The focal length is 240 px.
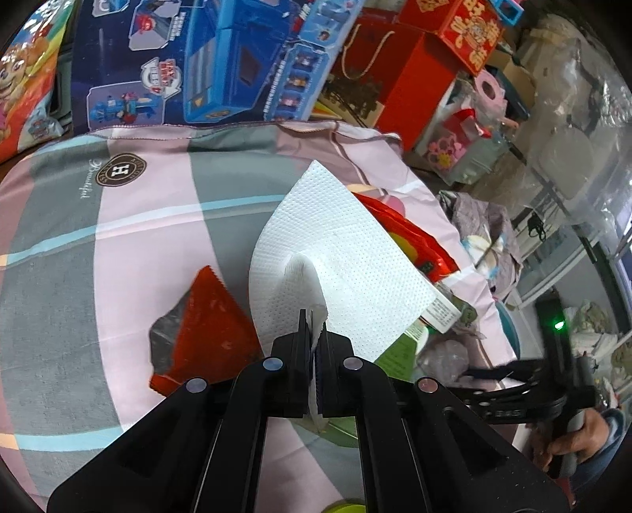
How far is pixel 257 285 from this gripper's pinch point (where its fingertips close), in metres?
0.042

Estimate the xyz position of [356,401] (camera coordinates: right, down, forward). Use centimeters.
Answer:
(1.5, 4.5, 6.5)

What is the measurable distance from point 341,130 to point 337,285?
1.381 feet

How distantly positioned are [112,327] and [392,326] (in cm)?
22.4

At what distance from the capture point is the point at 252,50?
24.8 centimetres

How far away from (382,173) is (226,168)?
0.295 meters

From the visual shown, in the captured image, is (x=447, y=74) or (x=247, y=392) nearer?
(x=247, y=392)

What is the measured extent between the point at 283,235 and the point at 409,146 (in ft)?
2.294

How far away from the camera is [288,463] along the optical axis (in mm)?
140

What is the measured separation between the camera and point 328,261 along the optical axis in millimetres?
150

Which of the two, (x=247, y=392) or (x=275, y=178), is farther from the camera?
(x=275, y=178)

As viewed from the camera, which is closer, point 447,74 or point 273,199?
point 273,199

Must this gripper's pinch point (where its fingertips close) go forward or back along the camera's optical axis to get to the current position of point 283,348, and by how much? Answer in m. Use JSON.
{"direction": "back", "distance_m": 0.040}

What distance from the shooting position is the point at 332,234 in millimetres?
148

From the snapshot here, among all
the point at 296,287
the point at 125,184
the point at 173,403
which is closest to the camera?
the point at 173,403

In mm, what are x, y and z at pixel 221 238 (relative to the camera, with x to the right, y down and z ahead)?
(-96, -20, 253)

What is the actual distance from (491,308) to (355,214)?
0.375 meters

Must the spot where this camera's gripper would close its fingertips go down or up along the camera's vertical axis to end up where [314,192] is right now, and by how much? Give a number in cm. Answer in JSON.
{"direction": "up", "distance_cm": 7.3}

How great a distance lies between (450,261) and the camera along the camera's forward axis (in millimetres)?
228

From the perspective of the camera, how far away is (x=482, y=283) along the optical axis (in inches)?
14.61

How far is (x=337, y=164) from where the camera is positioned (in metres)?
0.421

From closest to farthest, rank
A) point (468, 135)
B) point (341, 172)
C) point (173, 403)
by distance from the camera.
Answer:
point (173, 403)
point (341, 172)
point (468, 135)

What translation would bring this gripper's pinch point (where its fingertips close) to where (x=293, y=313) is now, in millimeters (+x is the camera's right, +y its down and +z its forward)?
(-8, -1, 7)

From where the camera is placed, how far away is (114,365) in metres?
0.135

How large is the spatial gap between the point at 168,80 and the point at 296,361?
1.232 ft

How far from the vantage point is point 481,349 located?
11.43 inches

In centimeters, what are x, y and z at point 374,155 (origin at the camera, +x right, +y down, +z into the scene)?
(13.5, -20.9, 45.9)
